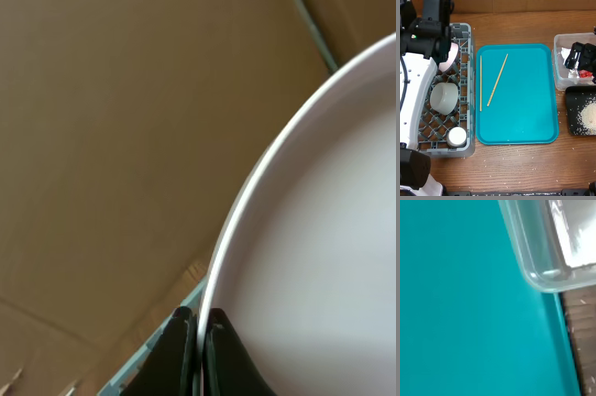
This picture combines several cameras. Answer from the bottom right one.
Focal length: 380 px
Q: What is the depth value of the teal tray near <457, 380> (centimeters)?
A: Roughly 37.8 centimeters from the viewpoint.
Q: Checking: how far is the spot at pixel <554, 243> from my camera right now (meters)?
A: Its depth is about 0.327 meters.
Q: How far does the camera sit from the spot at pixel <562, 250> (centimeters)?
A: Close to 32.9 centimeters.
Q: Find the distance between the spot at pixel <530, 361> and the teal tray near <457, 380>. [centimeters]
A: I'd say 7.9 centimeters.
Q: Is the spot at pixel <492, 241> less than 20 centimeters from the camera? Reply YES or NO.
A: NO
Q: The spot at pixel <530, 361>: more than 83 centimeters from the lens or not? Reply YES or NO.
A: NO
